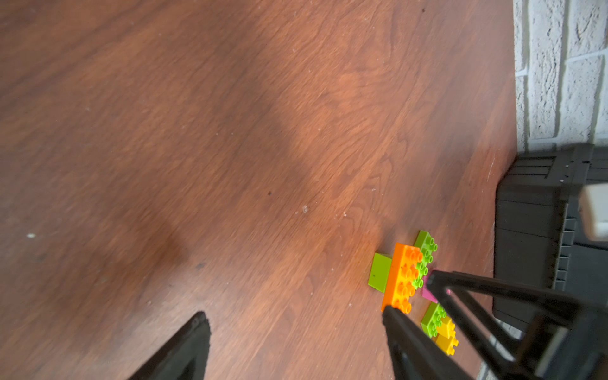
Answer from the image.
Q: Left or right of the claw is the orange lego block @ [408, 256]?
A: Right
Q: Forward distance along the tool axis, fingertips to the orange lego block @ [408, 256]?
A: 3.6 inches
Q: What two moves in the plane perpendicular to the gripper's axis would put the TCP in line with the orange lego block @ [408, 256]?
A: Right by 4.0 inches / down by 1.9 inches
